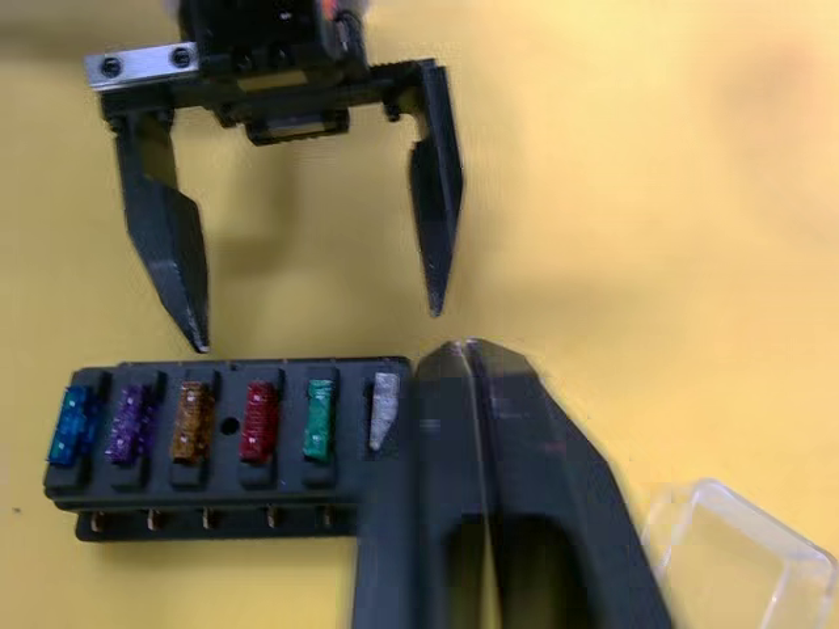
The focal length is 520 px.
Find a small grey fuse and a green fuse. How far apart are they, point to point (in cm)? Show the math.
Small grey fuse: at (386, 385), depth ≈ 14.3 cm
Green fuse: at (319, 426), depth ≈ 13.6 cm
Gap in the image plane ≈ 2.0 cm
Depth gap = 14.3 − 13.6 = 0.7 cm
Total distance = √(gap in the image plane² + depth gap²) = √(2.0² + 0.7²) = 2.1 cm
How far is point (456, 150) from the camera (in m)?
0.157
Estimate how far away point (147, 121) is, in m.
0.151
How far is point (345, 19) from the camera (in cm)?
13.8
